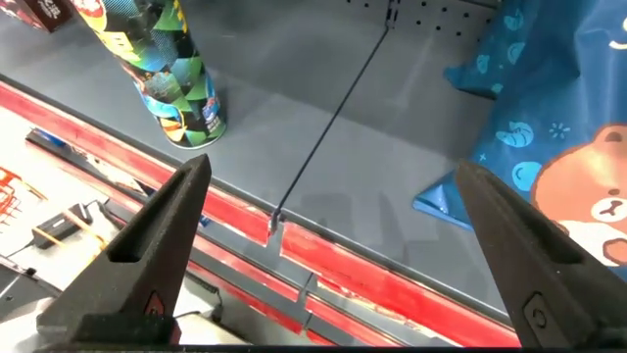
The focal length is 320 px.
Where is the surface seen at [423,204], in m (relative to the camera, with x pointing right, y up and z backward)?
(0.094, -0.025, -0.279)

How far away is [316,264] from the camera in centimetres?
29.0

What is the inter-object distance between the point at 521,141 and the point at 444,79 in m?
0.165

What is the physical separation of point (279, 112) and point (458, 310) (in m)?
0.246

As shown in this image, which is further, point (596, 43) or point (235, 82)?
point (235, 82)

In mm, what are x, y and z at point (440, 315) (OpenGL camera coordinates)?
(101, -112, -259)

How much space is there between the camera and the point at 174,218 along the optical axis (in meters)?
0.089

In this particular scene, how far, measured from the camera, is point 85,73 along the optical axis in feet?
1.287

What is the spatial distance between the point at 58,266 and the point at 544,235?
150.5 centimetres

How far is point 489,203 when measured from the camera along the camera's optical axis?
98 millimetres

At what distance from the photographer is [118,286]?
0.068 m

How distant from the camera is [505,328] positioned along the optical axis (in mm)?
239

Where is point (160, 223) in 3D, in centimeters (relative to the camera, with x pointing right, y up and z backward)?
(-4.2, -1.3, -8.8)

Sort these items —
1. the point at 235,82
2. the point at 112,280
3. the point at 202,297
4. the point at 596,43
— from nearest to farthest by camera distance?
the point at 112,280
the point at 596,43
the point at 235,82
the point at 202,297

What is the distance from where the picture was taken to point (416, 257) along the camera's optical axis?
264 mm

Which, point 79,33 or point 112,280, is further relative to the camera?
point 79,33

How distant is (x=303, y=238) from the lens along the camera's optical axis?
0.285 m

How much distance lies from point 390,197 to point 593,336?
0.749 ft

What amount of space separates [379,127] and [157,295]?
0.925 feet

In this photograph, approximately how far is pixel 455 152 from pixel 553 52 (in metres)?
0.122

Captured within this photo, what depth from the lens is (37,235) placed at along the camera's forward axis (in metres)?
1.205

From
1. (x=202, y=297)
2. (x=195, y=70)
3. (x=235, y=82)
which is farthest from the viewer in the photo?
(x=202, y=297)

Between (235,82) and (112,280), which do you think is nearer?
(112,280)
